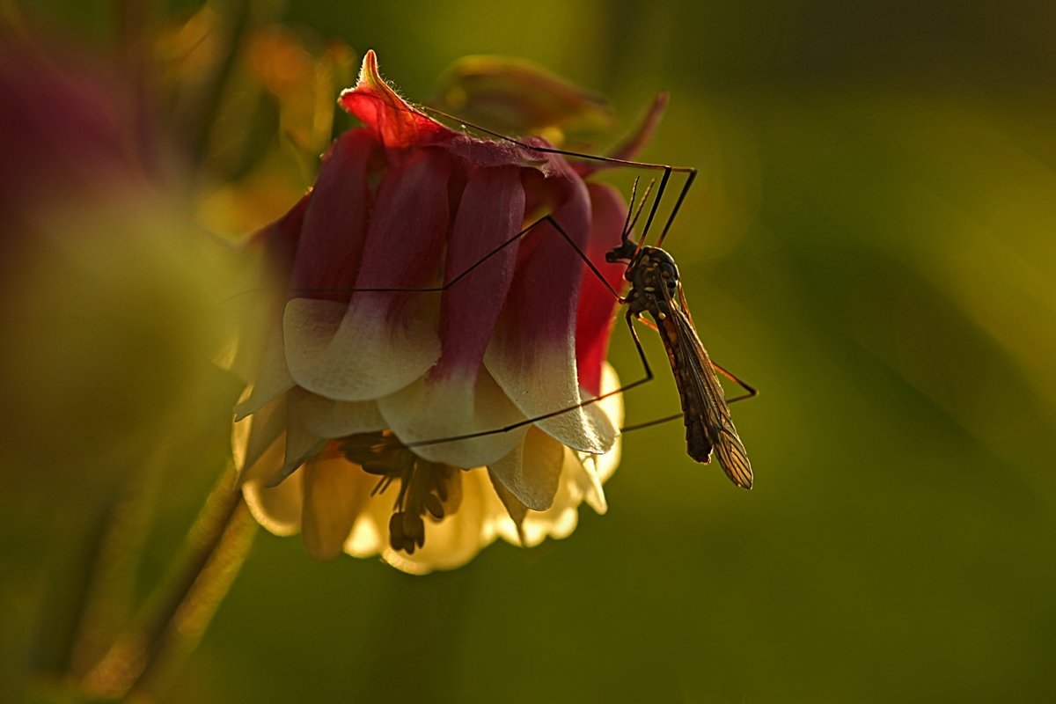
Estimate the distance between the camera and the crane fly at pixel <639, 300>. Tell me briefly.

About 16.3 centimetres.

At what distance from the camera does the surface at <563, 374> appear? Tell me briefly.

That's 13.0 centimetres.

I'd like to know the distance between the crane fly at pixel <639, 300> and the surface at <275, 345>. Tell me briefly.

4.4 centimetres or so.

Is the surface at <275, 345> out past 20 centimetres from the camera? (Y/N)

N

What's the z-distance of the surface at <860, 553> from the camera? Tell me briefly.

It's 18.4 centimetres away.

